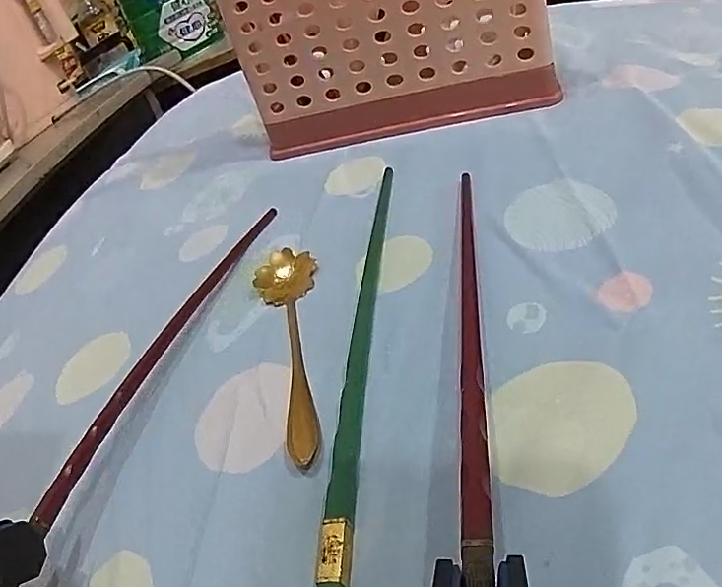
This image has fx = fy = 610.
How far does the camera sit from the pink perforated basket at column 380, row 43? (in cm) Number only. 33
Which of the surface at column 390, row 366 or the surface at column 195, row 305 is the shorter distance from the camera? surface at column 390, row 366
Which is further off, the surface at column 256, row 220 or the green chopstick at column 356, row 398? surface at column 256, row 220
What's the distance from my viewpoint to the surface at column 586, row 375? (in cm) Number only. 17
